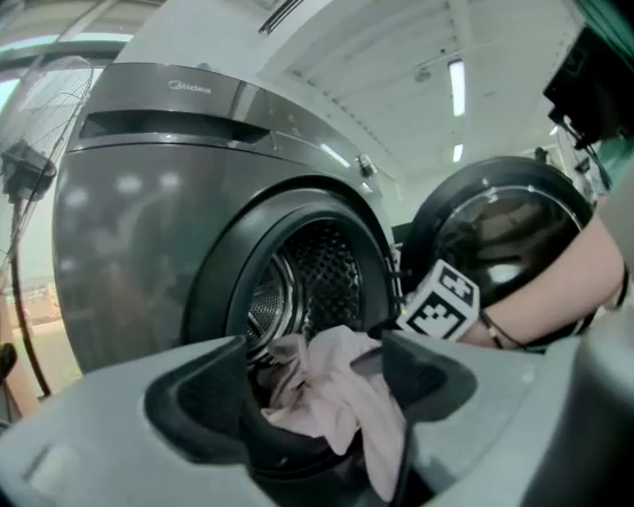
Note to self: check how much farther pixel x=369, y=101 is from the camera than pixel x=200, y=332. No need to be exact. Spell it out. one hundred eighty-seven centimetres
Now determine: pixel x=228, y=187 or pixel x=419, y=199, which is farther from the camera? pixel x=419, y=199
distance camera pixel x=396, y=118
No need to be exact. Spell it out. two hundred forty centimetres
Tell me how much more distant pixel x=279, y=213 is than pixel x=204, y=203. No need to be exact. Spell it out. six centimetres
